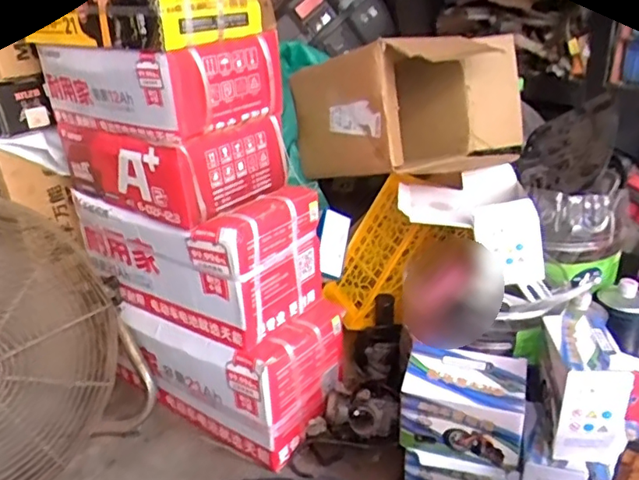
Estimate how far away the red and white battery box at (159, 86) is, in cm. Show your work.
Edges: (48, 97), (282, 81)
Physical span ~ 36.4 cm
Span in pixels = sqrt((282 - 48)**2 + (97 - 81)**2) = 235 px
Focal length ~ 570 px
Distance from the camera = focal length * physical span / span in pixels = 570 * 36.4 / 235 = 88.3 cm
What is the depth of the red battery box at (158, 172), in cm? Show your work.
Edges: (71, 178), (286, 168)
Physical span ~ 35.6 cm
Span in pixels = sqrt((286 - 71)**2 + (178 - 168)**2) = 215 px
Distance from the camera = focal length * physical span / span in pixels = 570 * 35.6 / 215 = 94.4 cm
